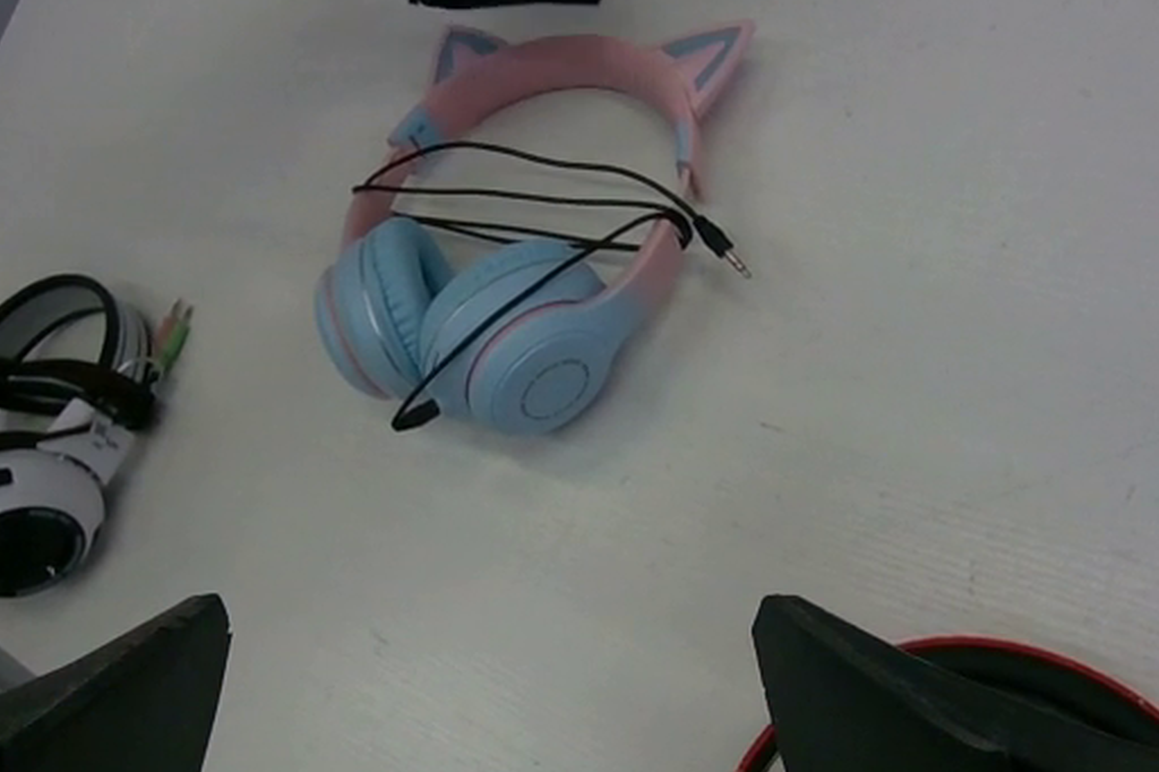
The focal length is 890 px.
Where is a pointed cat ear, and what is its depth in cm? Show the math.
Position in the image: (707, 57)
Opposite edges: (684, 79), (748, 42)
Apparent span = sqrt((748 - 684)^2 + (79 - 42)^2) = 74 px
Real span: about 3.3 cm
Depth = focal length * real span / apparent span = 890 * 3.3 / 74 = 39.7 cm
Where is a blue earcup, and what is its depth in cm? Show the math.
Position in the image: (385, 277)
Opposite edges: (353, 384), (405, 218)
Apparent span = sqrt((405 - 353)^2 + (384 - 218)^2) = 174 px
Real span: about 7.3 cm
Depth = focal length * real span / apparent span = 890 * 7.3 / 174 = 37.3 cm
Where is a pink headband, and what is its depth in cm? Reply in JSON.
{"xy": [485, 73], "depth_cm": 45.7}
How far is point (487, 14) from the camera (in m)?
0.49
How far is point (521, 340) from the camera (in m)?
0.35
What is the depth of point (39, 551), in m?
0.48
